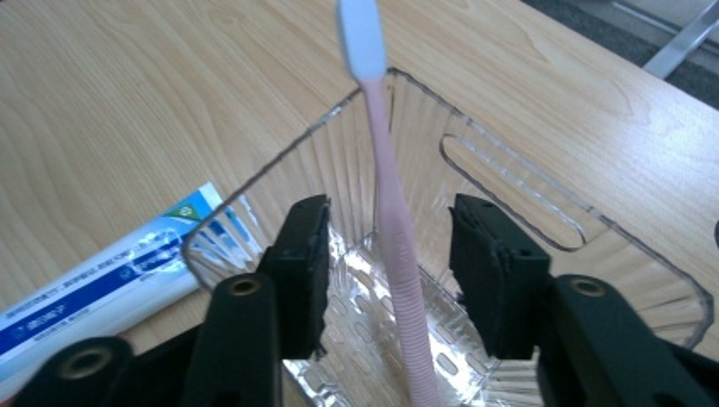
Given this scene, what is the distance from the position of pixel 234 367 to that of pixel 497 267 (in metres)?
0.053

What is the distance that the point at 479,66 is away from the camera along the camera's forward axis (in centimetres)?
28.1

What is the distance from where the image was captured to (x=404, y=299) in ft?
0.422

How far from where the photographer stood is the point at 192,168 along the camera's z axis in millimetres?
244

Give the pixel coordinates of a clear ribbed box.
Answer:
(543,221)

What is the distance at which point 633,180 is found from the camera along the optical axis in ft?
0.767

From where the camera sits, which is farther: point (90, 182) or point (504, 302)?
point (90, 182)

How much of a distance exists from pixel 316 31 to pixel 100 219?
0.693 feet

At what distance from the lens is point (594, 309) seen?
2.42 inches

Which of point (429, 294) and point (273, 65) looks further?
point (273, 65)

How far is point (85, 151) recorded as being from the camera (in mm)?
253

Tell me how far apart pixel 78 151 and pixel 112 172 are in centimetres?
3.4

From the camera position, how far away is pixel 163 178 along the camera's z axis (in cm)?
24.1

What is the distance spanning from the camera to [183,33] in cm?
30.6

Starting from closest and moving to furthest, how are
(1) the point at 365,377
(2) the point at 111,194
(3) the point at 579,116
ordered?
1. (1) the point at 365,377
2. (2) the point at 111,194
3. (3) the point at 579,116

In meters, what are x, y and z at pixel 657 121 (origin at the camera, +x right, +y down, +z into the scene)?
(0.208, -0.057, 0.255)

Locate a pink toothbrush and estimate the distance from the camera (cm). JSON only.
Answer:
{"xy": [394, 229], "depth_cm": 13.1}

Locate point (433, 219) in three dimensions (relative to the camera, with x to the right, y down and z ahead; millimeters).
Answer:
(34, 7, 167)
